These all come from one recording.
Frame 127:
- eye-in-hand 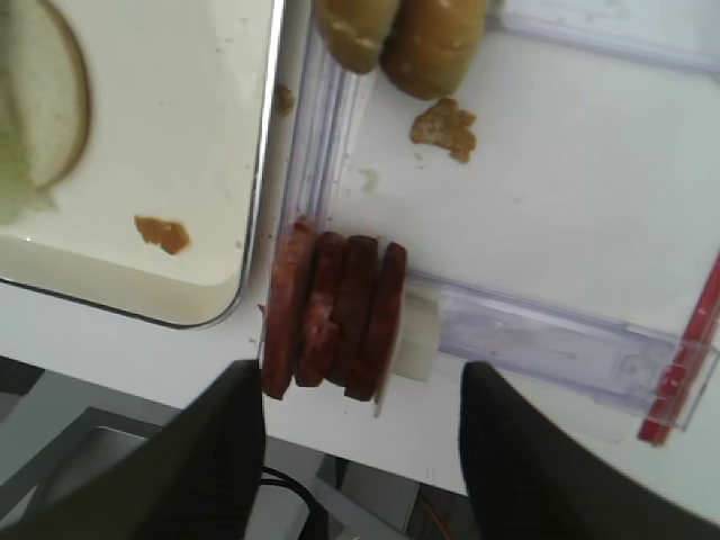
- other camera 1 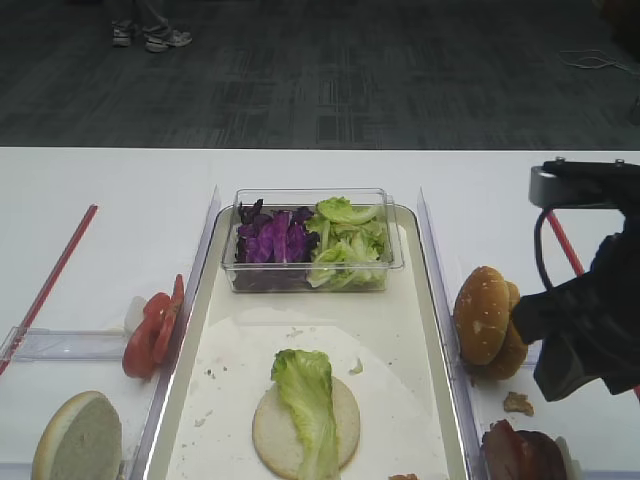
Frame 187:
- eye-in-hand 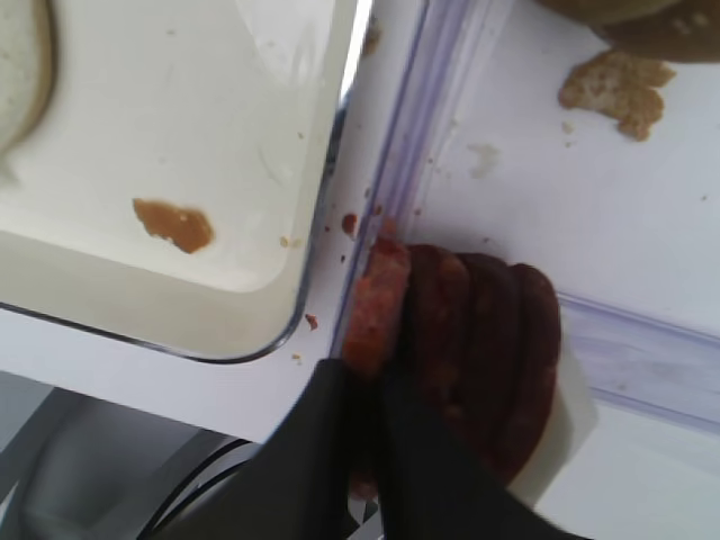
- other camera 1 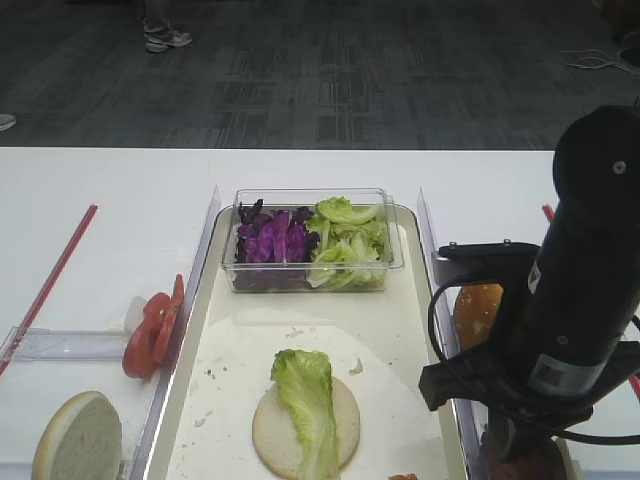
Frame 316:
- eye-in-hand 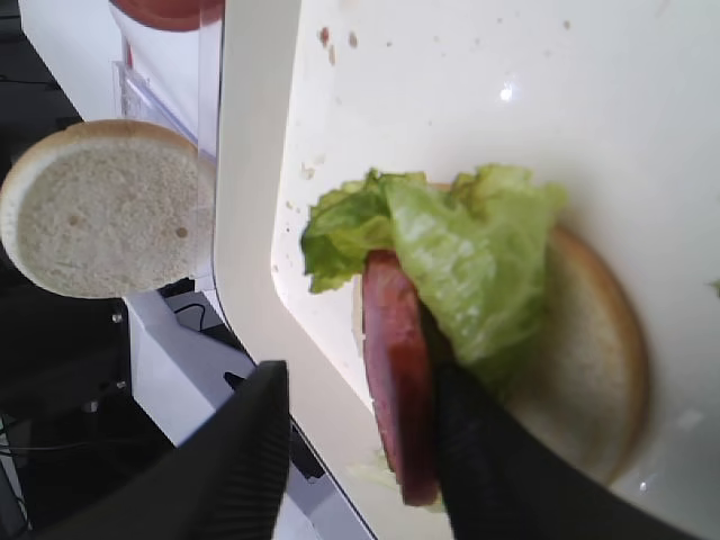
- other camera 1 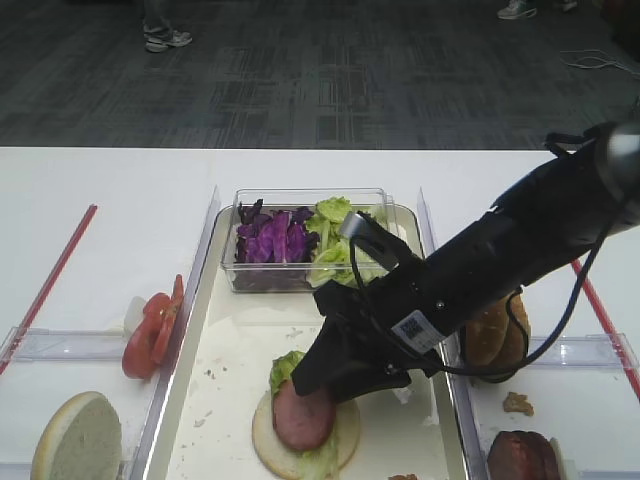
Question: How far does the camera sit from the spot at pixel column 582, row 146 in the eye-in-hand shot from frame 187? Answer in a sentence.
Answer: The depth is 0.148 m.

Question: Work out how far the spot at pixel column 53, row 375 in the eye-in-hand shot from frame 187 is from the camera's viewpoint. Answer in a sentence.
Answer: I'd say 0.218 m.

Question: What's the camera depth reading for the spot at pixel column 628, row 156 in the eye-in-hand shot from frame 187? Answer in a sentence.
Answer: The spot at pixel column 628, row 156 in the eye-in-hand shot from frame 187 sits about 0.148 m away.

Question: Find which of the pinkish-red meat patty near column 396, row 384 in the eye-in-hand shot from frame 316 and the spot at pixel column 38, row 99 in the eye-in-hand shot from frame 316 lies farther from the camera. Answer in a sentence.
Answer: It would be the spot at pixel column 38, row 99 in the eye-in-hand shot from frame 316.

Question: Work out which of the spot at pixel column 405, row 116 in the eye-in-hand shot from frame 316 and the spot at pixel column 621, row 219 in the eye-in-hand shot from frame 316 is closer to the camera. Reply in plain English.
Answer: The spot at pixel column 621, row 219 in the eye-in-hand shot from frame 316, it seems.

